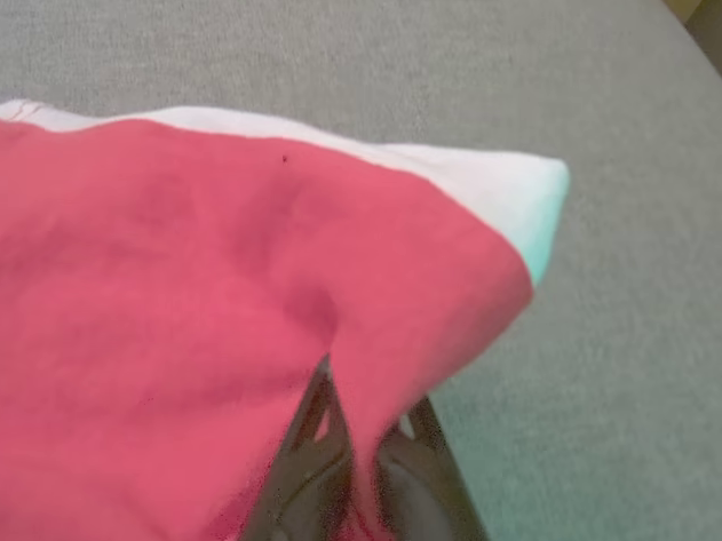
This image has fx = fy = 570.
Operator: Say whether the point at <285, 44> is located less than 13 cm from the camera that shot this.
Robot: No
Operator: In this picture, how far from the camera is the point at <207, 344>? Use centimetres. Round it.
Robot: It's 14 cm away.
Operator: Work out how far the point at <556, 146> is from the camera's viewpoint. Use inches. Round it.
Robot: Maybe 9 in.
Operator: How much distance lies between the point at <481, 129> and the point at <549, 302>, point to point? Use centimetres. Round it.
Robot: roughly 8 cm
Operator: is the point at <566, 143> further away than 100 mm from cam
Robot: Yes
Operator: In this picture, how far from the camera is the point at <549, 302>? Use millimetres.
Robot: Close to 188 mm.
